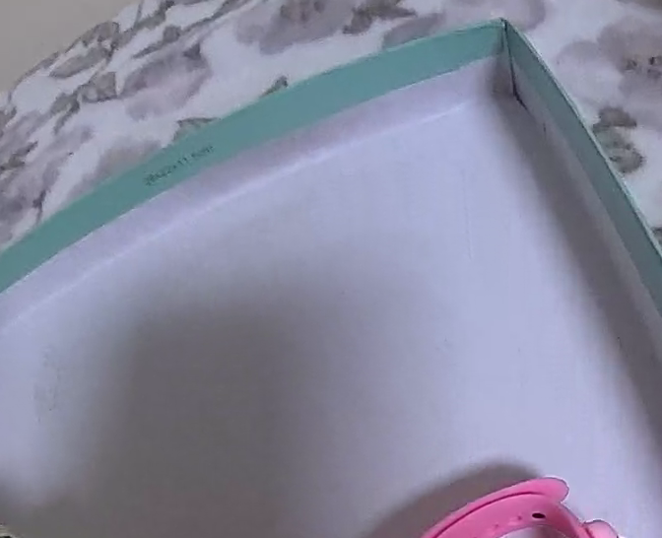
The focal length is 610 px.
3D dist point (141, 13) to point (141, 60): 71 mm
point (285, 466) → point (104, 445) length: 67 mm
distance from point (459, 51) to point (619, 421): 125 mm
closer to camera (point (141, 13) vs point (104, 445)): Point (104, 445)
